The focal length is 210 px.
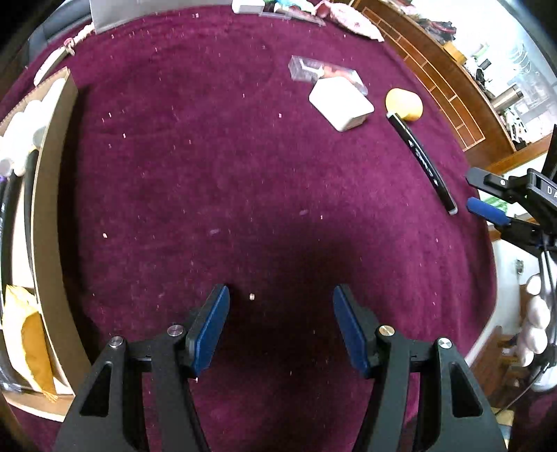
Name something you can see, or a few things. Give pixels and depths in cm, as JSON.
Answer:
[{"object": "maroon tabletop", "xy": [226, 156], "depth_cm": 14.2}]

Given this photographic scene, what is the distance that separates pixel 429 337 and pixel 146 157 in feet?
0.97

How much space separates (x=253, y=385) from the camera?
0.11 m

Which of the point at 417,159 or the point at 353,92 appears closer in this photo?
the point at 353,92

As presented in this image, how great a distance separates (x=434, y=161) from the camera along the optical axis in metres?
0.22

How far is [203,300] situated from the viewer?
0.391 feet

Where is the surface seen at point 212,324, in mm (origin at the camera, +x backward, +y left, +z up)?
(-85, 30, -39)

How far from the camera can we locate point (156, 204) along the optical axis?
0.12 m

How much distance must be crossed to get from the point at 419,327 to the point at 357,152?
0.17 m

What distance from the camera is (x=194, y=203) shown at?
0.426 ft

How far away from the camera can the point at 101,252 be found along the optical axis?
0.11 metres

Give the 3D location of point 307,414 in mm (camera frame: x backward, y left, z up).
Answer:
(-117, -21, -134)

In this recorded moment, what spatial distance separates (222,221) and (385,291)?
0.14 metres

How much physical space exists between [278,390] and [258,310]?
61mm

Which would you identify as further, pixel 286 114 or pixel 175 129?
pixel 286 114

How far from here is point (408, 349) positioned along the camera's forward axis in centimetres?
6.1

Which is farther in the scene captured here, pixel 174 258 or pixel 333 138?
pixel 333 138

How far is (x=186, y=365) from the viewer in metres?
0.06
